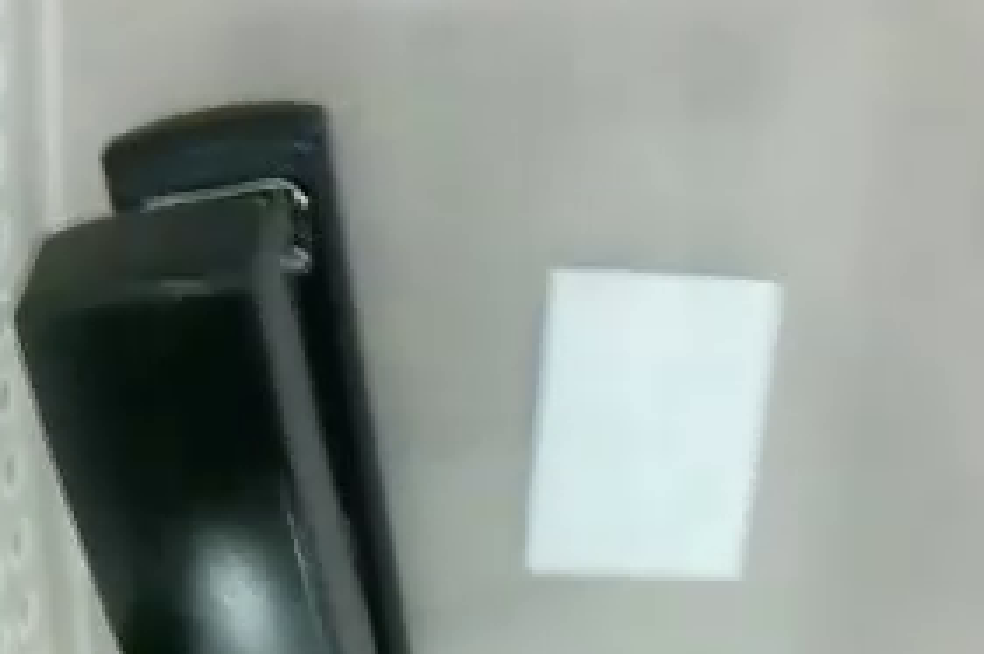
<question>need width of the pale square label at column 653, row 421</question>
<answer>About 36 mm.</answer>
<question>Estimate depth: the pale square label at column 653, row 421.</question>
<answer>About 195 mm.</answer>
